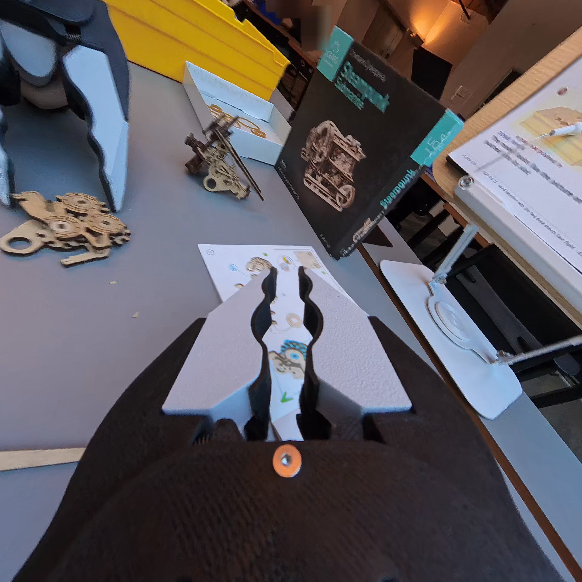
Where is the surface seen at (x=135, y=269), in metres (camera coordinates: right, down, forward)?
(-0.109, -0.015, 0.171)

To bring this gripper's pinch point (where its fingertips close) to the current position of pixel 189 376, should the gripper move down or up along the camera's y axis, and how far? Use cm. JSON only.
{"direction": "down", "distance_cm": 3.8}

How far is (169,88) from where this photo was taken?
14.69 inches

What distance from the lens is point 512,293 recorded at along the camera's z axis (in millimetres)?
988

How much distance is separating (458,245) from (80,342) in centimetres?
39.2

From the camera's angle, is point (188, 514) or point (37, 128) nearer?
point (188, 514)

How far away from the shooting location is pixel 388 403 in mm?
65

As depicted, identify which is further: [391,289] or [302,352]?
[391,289]

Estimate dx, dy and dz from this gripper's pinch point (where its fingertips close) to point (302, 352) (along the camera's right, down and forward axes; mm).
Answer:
(10, 61, 37)

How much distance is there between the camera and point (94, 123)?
0.546 feet

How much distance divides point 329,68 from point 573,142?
254 mm

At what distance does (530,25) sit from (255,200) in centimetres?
551.0

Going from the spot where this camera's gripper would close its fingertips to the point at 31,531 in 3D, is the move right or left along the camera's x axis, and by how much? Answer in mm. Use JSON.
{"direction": "left", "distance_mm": 93}

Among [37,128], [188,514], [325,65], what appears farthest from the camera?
[325,65]

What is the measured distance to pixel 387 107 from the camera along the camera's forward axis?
233mm

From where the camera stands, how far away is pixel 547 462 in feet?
0.890

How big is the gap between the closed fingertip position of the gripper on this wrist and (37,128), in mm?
246

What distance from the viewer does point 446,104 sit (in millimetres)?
3922

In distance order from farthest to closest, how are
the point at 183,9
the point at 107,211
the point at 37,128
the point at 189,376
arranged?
1. the point at 183,9
2. the point at 37,128
3. the point at 107,211
4. the point at 189,376

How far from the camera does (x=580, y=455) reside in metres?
1.906

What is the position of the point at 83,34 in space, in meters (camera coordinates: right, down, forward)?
(-0.135, -0.167, 0.159)

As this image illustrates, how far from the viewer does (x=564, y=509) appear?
0.238m

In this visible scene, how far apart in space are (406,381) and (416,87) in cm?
25.9

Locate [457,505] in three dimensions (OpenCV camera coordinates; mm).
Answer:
(30, 39, 44)

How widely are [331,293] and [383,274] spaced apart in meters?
0.261

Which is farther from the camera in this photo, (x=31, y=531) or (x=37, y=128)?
(x=37, y=128)

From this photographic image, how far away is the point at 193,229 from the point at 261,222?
83 mm
